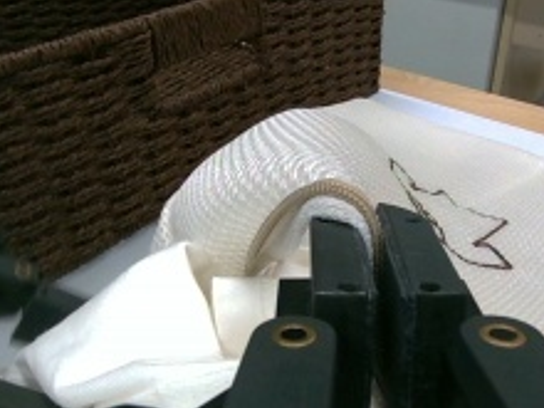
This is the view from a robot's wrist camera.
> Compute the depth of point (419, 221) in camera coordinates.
4 in
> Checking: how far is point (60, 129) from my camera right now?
11 in
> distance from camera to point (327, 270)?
3 in
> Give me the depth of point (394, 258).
3 in
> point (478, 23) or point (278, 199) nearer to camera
point (278, 199)
